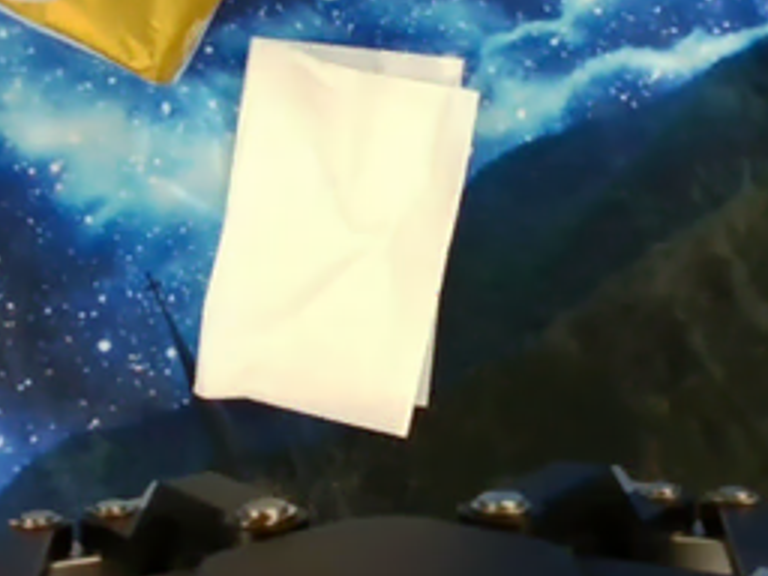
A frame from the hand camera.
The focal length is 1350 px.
In camera coordinates, the napkin seen at (358, 112) has a depth of 0.493 m.
The physical length of the napkin seen at (358, 112) comes to roughly 0.135 m.
To fit around the napkin seen at (358, 112), the fingers should spread 0.082 m.
